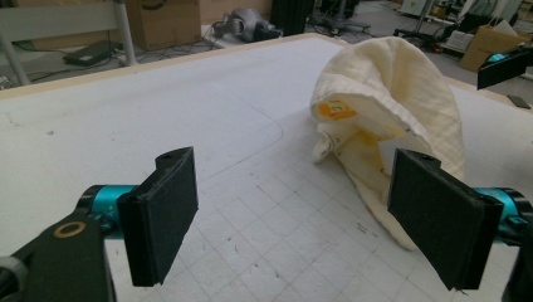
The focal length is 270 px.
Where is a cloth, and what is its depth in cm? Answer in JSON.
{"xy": [384, 100], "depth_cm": 18.3}
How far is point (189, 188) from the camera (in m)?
0.093
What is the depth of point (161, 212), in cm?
7.3
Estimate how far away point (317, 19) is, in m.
3.192
